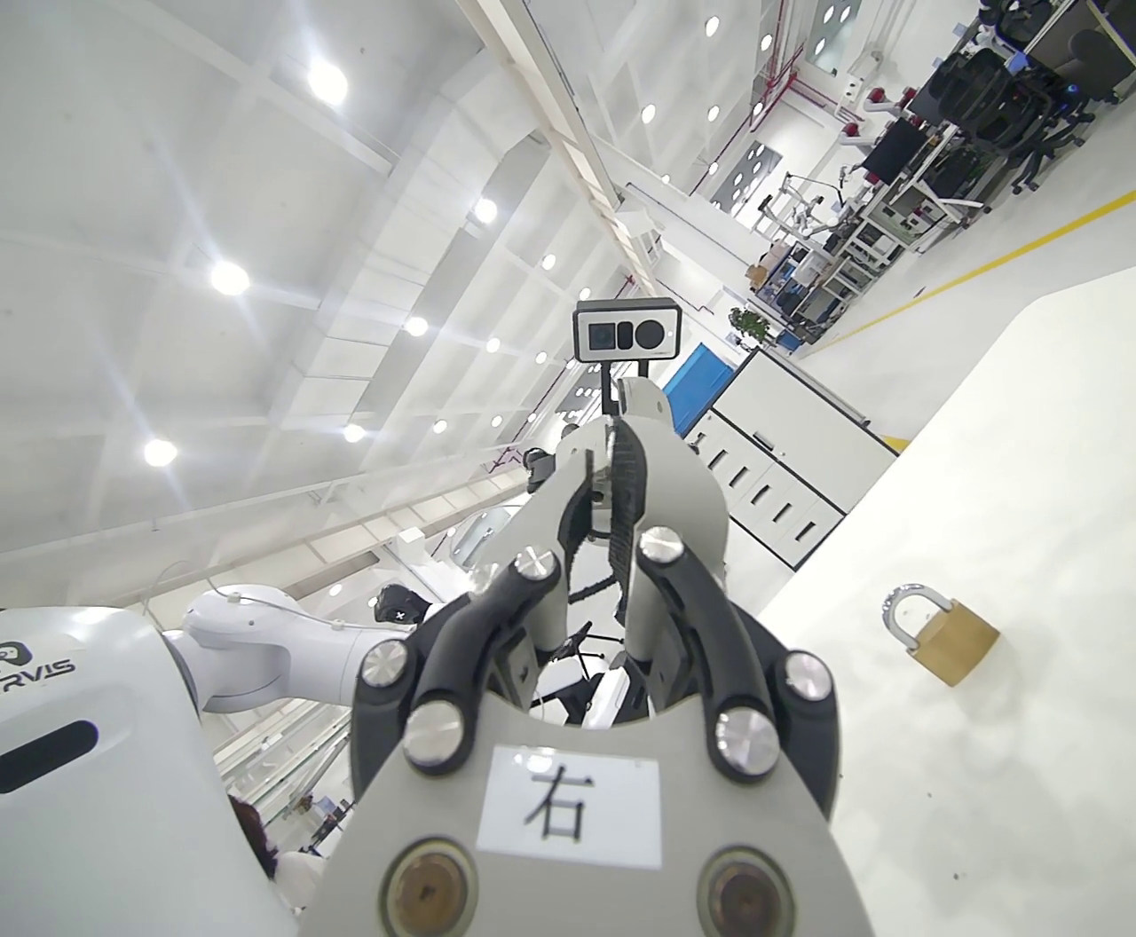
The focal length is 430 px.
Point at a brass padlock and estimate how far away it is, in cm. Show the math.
Location: (941, 639)
Opposite edges: (912, 657), (956, 600)
Span in the image = √((956 − 912)² + (657 − 600)²) = 72 px
Real span ≈ 4.4 cm
Distance = focal length × real span / span in the image = 430 × 4.4 / 72 = 26.3 cm
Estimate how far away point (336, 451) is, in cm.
439.5
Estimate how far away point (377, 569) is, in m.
5.418
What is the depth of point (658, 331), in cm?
26.1
